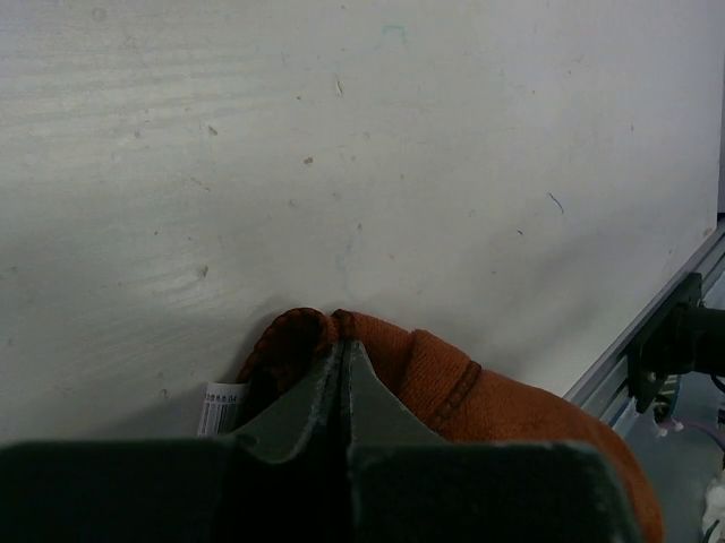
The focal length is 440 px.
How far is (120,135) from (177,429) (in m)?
0.081

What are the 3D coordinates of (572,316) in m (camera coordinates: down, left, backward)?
(0.028, -0.138, -0.298)

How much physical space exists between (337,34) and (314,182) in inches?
2.03

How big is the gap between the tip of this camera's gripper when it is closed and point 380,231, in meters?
0.049

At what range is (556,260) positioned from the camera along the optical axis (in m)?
0.274

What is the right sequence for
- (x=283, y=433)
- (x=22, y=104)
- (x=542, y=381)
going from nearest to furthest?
(x=283, y=433) → (x=22, y=104) → (x=542, y=381)

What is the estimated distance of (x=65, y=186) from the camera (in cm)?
10.3

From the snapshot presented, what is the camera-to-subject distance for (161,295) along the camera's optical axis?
120mm

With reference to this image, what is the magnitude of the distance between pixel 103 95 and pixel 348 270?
9.1 centimetres

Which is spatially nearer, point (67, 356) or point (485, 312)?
point (67, 356)

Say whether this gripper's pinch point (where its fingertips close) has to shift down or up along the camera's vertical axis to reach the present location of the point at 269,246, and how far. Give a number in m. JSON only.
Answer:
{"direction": "up", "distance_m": 0.034}

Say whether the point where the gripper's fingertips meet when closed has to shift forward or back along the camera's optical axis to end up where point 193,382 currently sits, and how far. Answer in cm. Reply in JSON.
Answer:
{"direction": "back", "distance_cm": 2.0}

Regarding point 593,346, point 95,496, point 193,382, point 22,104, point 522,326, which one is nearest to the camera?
point 95,496

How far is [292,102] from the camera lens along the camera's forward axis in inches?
5.55

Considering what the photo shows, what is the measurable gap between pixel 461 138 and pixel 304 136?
0.279 feet

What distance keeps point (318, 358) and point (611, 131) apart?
0.292 m

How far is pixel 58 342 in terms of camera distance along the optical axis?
0.344 ft

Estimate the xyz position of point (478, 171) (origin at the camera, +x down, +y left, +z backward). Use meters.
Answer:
(-0.050, -0.052, -0.211)

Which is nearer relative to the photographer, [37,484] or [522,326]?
[37,484]

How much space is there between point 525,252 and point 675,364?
0.280 meters

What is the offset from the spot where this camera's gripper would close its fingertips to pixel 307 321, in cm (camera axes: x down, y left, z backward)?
(-1.0, 1.2, 0.8)

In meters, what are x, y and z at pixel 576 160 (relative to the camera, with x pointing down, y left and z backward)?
(-0.073, -0.131, -0.279)

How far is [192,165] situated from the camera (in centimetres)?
12.2

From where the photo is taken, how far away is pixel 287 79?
0.454ft

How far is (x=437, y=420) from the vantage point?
13.7 centimetres

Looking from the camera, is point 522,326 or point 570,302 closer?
point 522,326

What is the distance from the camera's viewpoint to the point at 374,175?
6.57 inches
